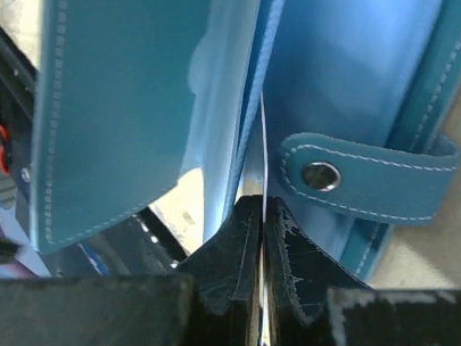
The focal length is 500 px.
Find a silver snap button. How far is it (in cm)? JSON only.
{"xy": [320, 174], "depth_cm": 12.1}
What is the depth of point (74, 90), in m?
0.123
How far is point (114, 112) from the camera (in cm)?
13.6
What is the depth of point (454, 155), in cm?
12.6
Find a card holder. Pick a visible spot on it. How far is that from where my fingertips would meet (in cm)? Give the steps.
Where the fingertips would meet: at (264, 212), depth ≈ 14.8 cm
Card holder: at (223, 0), depth ≈ 13.7 cm
Ahead = object depth - fingertip depth = 13.7 - 14.8 = -1.1 cm
Right of the fingertips ≈ -1.1 cm
Down from the fingertips ≈ -6.0 cm
Straight-line distance = √(ahead² + right² + down²) = √((-1.1)² + (-1.1)² + (-6.0)²) = 6.2 cm
